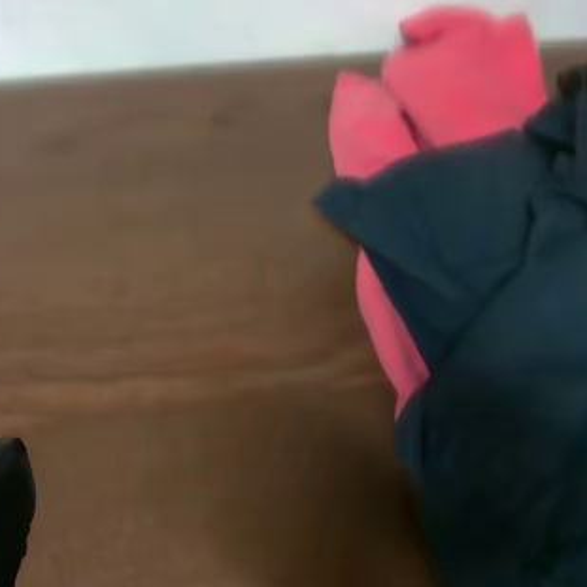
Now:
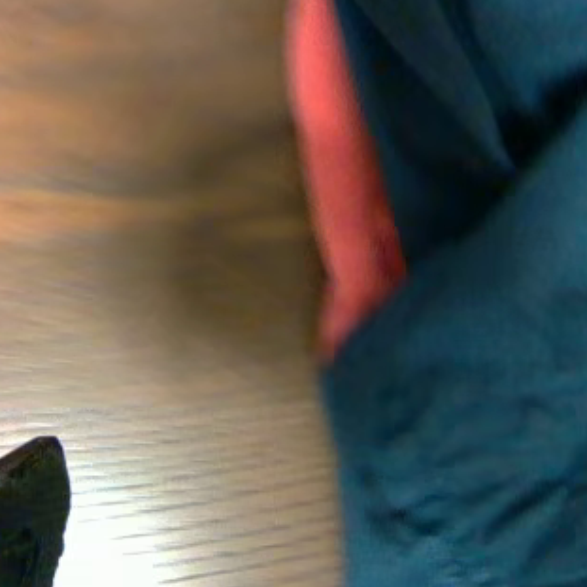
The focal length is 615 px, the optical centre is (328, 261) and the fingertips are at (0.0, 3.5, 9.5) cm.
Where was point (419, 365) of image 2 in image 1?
[445, 407]
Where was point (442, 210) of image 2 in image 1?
[446, 343]
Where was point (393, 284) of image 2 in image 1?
[424, 383]
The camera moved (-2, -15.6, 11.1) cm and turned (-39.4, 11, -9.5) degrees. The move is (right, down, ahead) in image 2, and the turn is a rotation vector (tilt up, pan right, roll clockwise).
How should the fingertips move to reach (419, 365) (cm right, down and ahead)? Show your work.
In image 1: (445, 407)
Lens distortion: small
Corrected for the turn = (445, 407) rotated by (39.4, -11, 9.5) degrees = (336, -29)
Disparity in y = -29 - 365 = -394 px
Pixels from centre = -29 - 261 = -290 px
Depth = (focal length · move down - pixels from centre · move ahead) / disparity = (615 · (-15.6) - (-290) · 11.1) / (-394) = (-9594 - (-3219)) / (-394) = -6375 / (-394) = 16.2 cm
Right of the camera = (x - centre x) · depth / focal length = (419 - 328) · 16.2 / 615 = 2.4 cm
Down from the camera = (y - centre y) · depth / focal length = (365 - 261) · 16.2 / 615 = 2.7 cm
From the fingertips = (right, down, depth) - fingertips = (2.4, 2.7, 16.2) - (0.0, 3.5, 9.5) = (2.4, -0.8, 6.7) cm
If I closed now, would that point be between the fingertips? no
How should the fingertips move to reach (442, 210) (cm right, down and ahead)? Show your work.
In image 1: (446, 343)
Lens distortion: small
Corrected for the turn = (446, 343) rotated by (39.4, -11, 9.5) degrees = (354, -105)
Disparity in y = -105 - 210 = -315 px
Pixels from centre = -105 - 261 = -366 px
Depth = (focal length · move down - pixels from centre · move ahead) / disparity = (615 · (-15.6) - (-366) · 11.1) / (-315) = (-9594 - (-4062.6)) / (-315) = -5531.4 / (-315) = 17.6 cm
Right of the camera = (x - centre x) · depth / focal length = (442 - 328) · 17.6 / 615 = 3.3 cm
Down from the camera = (y - centre y) · depth / focal length = (210 - 261) · 17.6 / 615 = -1.5 cm
From the fingertips = (right, down, depth) - fingertips = (3.3, -1.5, 17.6) - (0.0, 3.5, 9.5) = (3.3, -5.0, 8.1) cm
If I closed now, would that point be between the fingertips? no
